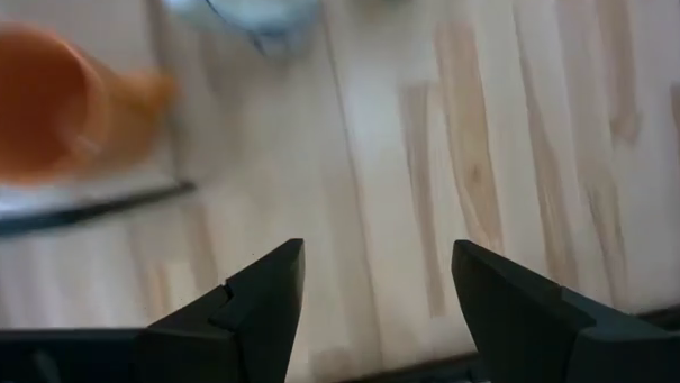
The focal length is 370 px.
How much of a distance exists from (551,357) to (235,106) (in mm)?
328

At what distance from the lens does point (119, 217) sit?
337 mm

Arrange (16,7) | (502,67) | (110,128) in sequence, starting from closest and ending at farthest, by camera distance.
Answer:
(110,128)
(16,7)
(502,67)

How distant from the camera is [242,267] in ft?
1.148

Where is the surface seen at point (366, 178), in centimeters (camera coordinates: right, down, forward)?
(2.6, -1.3, 35.5)

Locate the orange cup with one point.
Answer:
(35,103)

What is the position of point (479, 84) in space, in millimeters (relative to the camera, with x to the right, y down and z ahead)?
(139, -107, 360)

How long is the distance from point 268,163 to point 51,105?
0.546 ft

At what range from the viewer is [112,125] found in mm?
213

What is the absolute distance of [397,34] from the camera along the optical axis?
13.79 inches

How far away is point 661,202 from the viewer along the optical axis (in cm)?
38.4

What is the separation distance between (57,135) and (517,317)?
310 millimetres

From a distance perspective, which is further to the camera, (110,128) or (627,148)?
(627,148)

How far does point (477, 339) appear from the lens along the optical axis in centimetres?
8.8

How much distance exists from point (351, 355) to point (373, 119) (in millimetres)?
235

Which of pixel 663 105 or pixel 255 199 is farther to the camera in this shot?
pixel 663 105

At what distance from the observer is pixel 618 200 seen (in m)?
0.379

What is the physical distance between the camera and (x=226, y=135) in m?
0.342
